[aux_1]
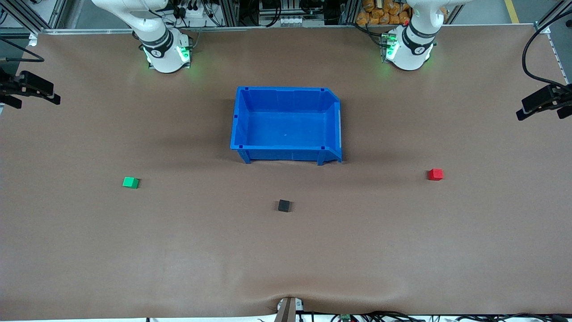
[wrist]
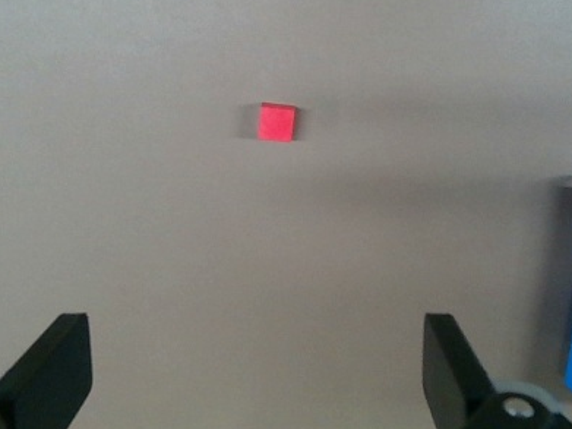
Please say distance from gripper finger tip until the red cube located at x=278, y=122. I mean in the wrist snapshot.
Around 42.9 centimeters, I'd say.
